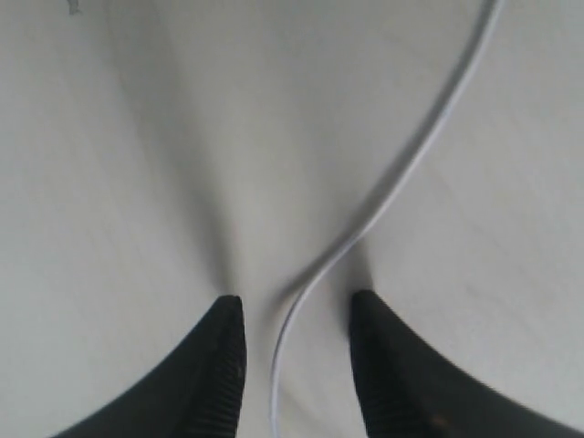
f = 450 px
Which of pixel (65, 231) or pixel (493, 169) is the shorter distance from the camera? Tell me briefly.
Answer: I'd say pixel (493, 169).
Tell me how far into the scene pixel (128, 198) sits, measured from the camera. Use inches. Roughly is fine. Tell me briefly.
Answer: It's 5 inches away.
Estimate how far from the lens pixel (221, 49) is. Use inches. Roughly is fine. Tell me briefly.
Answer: The depth is 4 inches.
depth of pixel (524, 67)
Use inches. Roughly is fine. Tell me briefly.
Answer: 4 inches.
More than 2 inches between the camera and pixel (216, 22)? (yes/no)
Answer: Yes
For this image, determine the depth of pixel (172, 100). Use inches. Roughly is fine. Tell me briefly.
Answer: I'd say 5 inches.
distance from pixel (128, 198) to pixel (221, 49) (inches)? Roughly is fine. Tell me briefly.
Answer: It comes to 2 inches.
